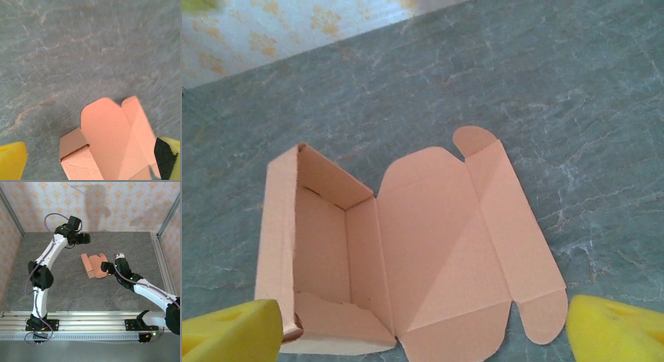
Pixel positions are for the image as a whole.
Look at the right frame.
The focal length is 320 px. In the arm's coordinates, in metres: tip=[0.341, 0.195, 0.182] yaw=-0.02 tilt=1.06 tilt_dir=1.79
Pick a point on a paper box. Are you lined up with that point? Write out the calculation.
Paper box: at (403, 251)
Going straight down, the gripper lands at: (514, 355)
Gap right in the picture ≈ -0.089 m
Gap up in the picture ≈ 0.090 m
Picture right, in the arm's axes = (cos(yaw), sin(yaw)) = (cos(-0.02), sin(-0.02)) = (1.000, -0.020)
Picture up, in the arm's axes = (-sin(yaw), cos(yaw)) = (0.020, 1.000)
Move = gap right · picture right + gap up · picture up = -0.089 · (1.000, -0.020) + 0.090 · (0.020, 1.000) = (-0.087, 0.092) m
Target = tip + move = (0.341, 0.195) + (-0.087, 0.092) = (0.254, 0.287) m
Distance to move = √((-0.087)² + 0.092²) = 0.127 m
Lined up (within 0.02 m)? 0.127 ≥ 0.02, so no
